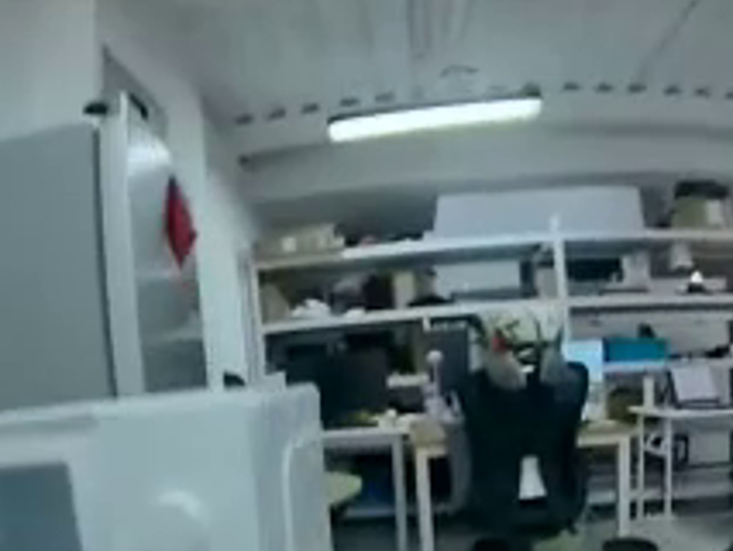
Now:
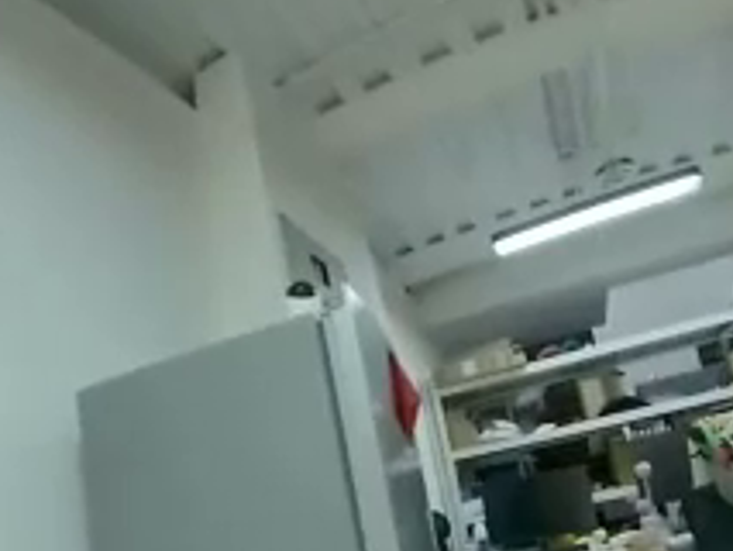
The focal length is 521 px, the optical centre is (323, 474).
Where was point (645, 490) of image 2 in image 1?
[434, 377]
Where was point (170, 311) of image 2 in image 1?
out of view
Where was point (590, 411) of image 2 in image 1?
[398, 303]
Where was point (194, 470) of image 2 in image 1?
out of view
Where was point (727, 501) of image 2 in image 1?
[495, 383]
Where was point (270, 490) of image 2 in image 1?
[28, 281]
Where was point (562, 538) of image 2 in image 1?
[355, 414]
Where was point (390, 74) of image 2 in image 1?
out of view
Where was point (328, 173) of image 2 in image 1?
[170, 22]
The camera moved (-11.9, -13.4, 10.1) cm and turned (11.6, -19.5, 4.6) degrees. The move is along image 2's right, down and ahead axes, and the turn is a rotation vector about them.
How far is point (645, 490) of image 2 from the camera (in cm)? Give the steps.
In image 1: (434, 377)
Lens distortion: too large to triangulate
Depth ≈ 238.3 cm
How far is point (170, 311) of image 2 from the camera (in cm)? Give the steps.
In image 1: out of view, so can't triangulate
Depth ≈ 138.9 cm
